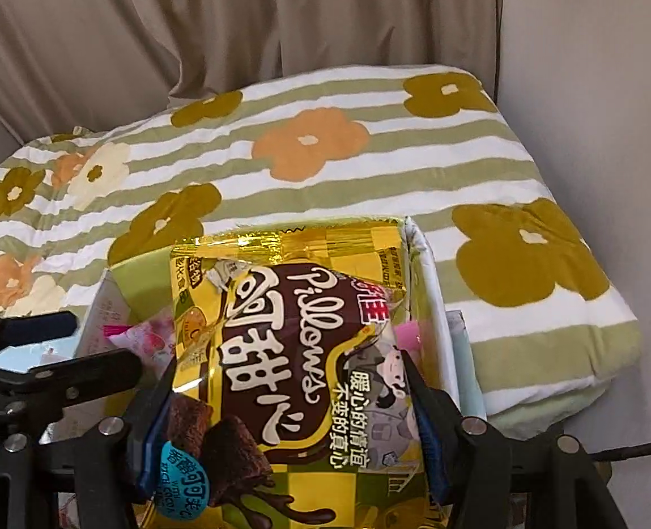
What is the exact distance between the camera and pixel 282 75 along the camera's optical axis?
1.187 m

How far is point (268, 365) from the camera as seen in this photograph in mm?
85

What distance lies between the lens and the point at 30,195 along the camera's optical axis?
3.047 ft

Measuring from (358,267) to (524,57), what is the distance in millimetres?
1092

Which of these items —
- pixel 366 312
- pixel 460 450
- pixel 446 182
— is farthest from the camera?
pixel 446 182

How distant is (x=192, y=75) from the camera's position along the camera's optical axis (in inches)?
43.28

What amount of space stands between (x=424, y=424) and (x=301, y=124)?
89.0cm

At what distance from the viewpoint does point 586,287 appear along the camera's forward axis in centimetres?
39.0

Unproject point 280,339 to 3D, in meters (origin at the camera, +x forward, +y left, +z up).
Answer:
(0.089, 0.012, -0.020)

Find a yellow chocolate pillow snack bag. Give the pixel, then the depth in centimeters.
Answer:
(289, 391), 8.3 centimeters

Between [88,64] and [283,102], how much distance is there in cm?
93.4

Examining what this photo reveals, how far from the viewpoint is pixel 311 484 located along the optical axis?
0.241 feet

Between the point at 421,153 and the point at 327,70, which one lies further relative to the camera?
the point at 327,70

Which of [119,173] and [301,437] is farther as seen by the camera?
[119,173]

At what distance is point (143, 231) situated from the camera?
745 mm

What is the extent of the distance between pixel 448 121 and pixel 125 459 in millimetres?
893

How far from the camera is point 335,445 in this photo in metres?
0.079

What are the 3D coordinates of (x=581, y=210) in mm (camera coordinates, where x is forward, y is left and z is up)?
(693, -648, 136)
